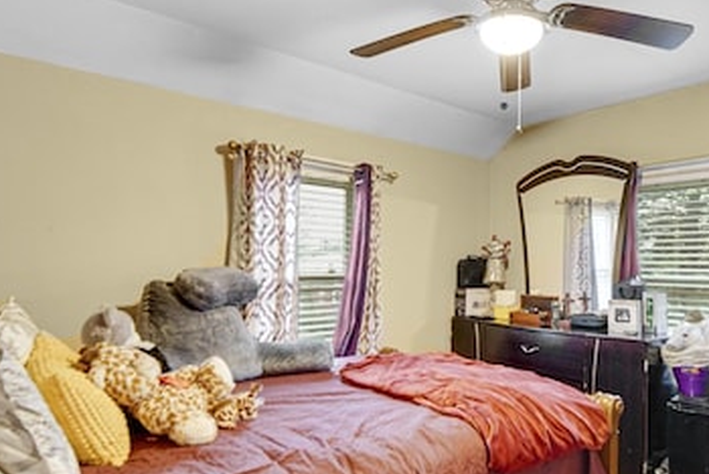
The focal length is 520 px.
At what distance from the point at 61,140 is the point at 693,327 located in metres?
3.46

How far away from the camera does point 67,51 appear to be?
2.87 m

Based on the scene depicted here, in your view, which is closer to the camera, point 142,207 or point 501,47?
point 501,47

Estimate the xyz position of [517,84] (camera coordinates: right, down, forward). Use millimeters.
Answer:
(779, -712, 2398)

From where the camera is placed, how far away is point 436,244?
4.19 meters

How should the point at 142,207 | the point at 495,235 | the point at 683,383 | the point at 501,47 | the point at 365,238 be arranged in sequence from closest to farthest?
the point at 501,47, the point at 683,383, the point at 142,207, the point at 365,238, the point at 495,235

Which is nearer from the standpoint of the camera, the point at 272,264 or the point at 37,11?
the point at 37,11

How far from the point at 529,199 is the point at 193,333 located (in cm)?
269

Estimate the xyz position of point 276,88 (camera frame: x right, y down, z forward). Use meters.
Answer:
(-0.41, -0.87, 3.36)

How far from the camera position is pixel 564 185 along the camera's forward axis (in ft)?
12.5

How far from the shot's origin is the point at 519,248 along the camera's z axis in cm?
416

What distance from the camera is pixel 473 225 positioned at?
4.40 m

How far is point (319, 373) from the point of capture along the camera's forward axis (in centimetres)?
286

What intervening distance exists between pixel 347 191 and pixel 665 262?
2.26 meters

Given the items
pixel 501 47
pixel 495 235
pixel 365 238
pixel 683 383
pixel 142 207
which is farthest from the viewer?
pixel 495 235

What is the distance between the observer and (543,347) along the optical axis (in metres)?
3.28

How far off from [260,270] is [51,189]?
1.05 meters

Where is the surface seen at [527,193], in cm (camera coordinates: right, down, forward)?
(144, -35, 411)

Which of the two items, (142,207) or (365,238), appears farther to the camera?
(365,238)

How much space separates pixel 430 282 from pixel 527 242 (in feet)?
2.82

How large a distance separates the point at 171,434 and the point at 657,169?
10.3 ft

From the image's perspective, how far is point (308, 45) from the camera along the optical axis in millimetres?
2994

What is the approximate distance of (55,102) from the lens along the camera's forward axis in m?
2.91
